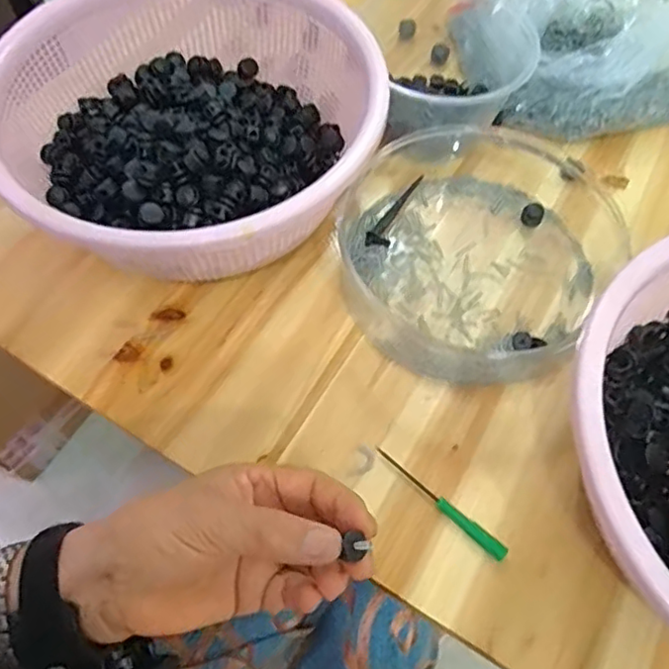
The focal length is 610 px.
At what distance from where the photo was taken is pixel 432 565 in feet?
1.211

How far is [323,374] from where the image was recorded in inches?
17.02

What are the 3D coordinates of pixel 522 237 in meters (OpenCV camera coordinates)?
(0.150, -0.078, 0.488)

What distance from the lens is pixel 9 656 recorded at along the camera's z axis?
28.8 centimetres

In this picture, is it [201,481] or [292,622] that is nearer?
[201,481]

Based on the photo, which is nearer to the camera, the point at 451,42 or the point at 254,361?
the point at 254,361

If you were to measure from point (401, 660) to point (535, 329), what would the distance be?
0.357 m

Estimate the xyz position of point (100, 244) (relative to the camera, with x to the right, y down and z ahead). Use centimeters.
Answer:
(-14.1, -5.4, 36.7)

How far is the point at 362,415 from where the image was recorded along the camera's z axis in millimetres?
417

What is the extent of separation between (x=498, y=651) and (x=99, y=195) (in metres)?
0.392

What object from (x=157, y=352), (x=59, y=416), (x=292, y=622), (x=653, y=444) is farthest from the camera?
(x=59, y=416)

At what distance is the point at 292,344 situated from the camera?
0.442 meters

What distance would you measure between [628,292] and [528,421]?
0.112m

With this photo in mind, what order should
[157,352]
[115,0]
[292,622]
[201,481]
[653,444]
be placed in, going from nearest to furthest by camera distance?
[201,481], [653,444], [157,352], [115,0], [292,622]

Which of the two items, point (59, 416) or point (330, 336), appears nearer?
point (330, 336)

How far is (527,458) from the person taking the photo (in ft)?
1.312

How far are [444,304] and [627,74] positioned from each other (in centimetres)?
25.7

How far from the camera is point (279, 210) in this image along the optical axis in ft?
1.217

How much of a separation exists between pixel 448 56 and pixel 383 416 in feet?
1.222

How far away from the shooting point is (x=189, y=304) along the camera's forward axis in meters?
0.459

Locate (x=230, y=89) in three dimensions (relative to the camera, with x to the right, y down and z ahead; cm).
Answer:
(-8.9, -20.8, 51.8)

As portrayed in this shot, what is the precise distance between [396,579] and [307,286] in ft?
0.715

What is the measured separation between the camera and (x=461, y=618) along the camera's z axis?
353mm
